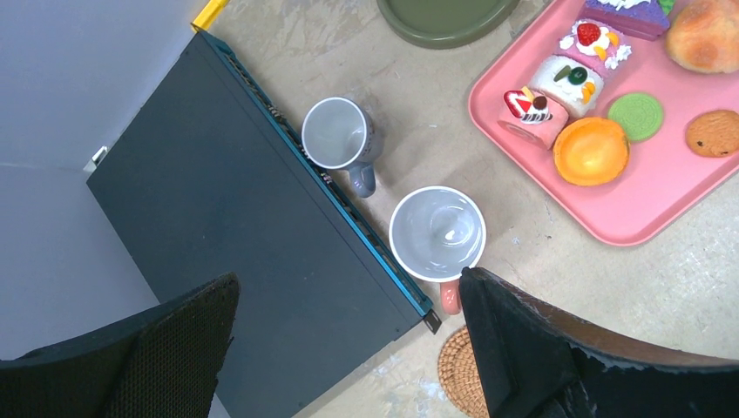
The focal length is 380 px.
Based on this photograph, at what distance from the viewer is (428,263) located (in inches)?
12.72

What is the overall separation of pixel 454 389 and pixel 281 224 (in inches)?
10.50

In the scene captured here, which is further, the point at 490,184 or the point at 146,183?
the point at 146,183

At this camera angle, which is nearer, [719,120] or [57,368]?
[57,368]

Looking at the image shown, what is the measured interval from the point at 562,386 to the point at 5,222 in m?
0.655

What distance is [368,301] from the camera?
1.314 feet

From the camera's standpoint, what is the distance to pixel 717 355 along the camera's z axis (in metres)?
0.333

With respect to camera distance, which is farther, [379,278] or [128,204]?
[128,204]

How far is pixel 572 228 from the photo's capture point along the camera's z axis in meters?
0.370

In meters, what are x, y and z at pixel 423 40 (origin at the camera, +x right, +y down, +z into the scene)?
(0.053, -0.186, 0.403)

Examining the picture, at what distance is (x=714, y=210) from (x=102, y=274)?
72.4 cm

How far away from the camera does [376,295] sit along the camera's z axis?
15.61 inches

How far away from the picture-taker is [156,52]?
1.755 feet

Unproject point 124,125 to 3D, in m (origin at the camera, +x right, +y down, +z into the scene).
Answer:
(-0.404, -0.140, 0.597)

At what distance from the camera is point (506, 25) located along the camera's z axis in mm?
386

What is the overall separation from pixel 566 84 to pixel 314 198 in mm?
270

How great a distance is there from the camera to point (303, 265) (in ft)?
1.396
